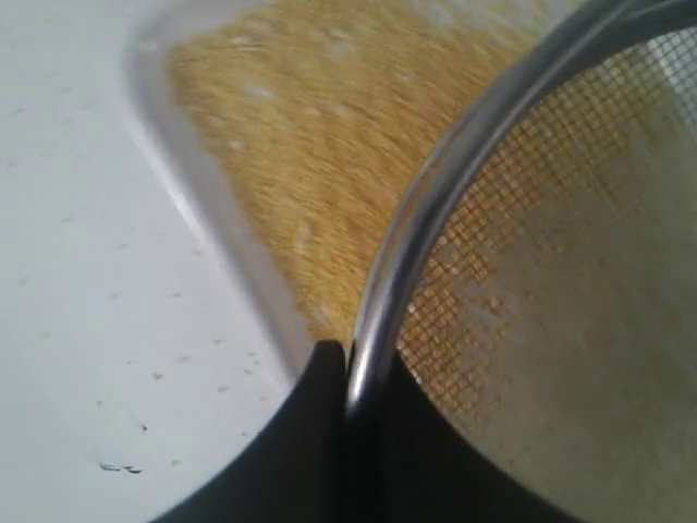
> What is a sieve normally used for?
Straining or sifting food
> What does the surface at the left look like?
It is a white surface with small dark marks and specks.
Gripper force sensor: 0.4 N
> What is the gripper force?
0.4 N
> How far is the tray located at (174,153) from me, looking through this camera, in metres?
0.186 metres or so.
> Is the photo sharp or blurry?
Mostly blurry
